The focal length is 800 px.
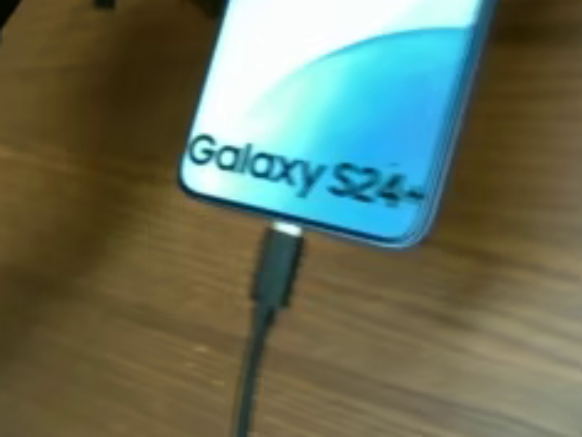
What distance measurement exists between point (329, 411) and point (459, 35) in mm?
200

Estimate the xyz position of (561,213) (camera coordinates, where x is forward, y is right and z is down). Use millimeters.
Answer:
(332, 110, -1)

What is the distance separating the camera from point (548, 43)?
0.350 metres

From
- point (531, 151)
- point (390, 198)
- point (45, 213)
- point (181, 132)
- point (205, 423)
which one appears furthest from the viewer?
point (45, 213)

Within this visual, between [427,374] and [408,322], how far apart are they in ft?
0.079

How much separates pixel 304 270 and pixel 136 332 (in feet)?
0.326

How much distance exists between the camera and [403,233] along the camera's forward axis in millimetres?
205

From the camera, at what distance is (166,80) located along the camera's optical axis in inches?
17.26

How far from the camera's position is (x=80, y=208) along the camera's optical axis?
0.446 m

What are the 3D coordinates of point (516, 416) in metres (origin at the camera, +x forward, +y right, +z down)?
(0.321, 0.090, 0.080)

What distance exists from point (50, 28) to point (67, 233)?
0.430ft

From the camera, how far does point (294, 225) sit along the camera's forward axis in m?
0.218

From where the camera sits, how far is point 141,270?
1.371 ft

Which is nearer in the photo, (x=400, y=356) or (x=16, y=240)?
(x=400, y=356)

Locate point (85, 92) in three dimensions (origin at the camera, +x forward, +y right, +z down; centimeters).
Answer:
(46.3, -11.9, -7.2)

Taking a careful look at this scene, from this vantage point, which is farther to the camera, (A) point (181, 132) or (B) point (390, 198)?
(A) point (181, 132)

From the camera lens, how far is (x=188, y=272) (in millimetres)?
405

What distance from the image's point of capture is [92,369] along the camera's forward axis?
419 mm

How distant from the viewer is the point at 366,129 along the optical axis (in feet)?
0.697

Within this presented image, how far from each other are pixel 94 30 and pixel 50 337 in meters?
0.179

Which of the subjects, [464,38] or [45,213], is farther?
[45,213]

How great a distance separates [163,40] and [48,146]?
94 mm

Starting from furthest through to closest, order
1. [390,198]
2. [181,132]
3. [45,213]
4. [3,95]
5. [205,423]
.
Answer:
[3,95], [45,213], [181,132], [205,423], [390,198]
